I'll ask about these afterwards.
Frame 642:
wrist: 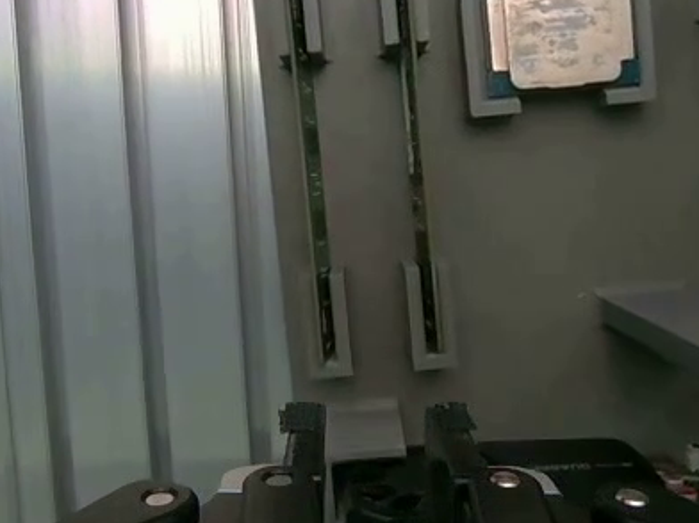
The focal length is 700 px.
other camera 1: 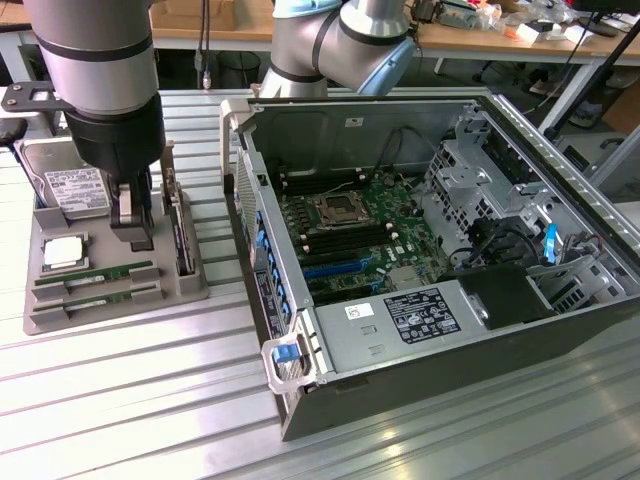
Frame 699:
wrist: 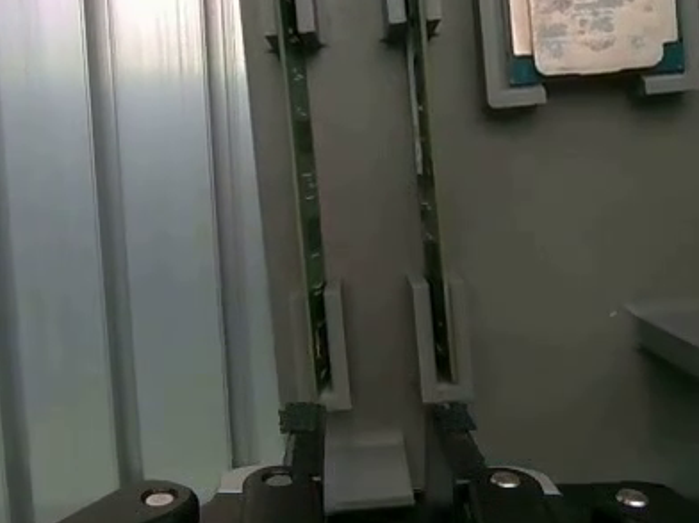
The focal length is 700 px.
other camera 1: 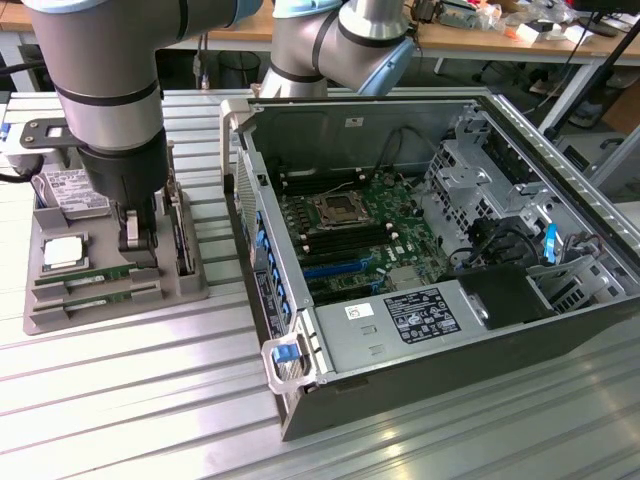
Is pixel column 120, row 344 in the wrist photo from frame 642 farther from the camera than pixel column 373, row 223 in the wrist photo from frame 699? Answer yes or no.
Yes
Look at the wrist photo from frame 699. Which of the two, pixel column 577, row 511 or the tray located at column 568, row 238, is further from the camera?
The tray located at column 568, row 238
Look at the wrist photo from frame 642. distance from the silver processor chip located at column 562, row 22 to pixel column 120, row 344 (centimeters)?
20.2cm
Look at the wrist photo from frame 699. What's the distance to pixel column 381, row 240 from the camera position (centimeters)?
22.4cm
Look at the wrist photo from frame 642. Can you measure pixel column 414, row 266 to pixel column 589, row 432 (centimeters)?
9.4cm
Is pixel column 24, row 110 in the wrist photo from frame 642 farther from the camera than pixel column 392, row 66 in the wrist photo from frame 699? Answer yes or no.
Yes
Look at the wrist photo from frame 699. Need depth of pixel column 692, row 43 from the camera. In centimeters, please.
20.6cm
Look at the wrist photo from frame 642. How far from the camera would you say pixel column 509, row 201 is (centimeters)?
25.6cm
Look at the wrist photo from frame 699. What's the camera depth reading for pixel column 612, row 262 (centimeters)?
22.5cm
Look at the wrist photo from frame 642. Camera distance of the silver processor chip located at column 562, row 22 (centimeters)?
23.5cm
